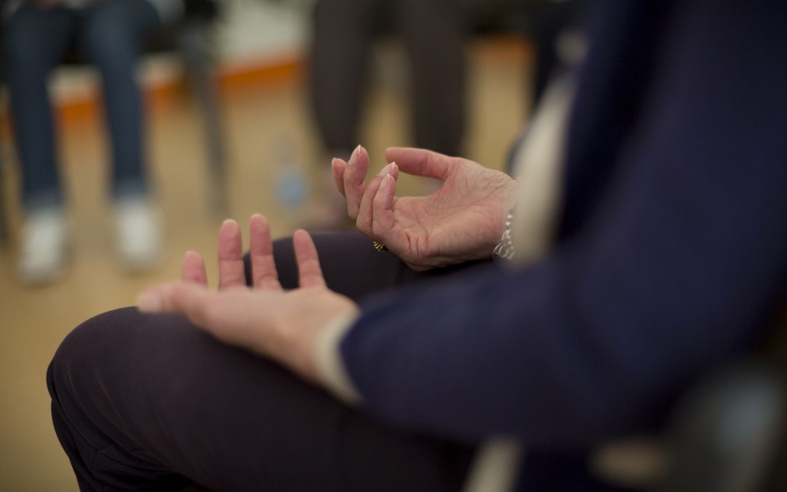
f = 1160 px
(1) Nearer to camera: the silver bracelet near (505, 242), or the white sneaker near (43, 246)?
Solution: the silver bracelet
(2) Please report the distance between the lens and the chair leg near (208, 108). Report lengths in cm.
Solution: about 261 cm
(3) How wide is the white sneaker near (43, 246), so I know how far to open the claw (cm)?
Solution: about 9 cm
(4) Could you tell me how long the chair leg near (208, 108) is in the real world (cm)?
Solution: about 44 cm
